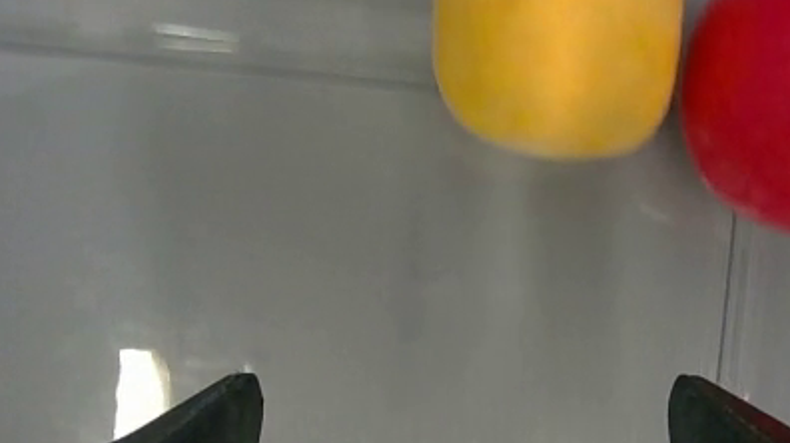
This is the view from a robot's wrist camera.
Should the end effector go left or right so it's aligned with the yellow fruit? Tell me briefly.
Right for the yellow fruit.

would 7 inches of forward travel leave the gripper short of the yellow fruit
No.

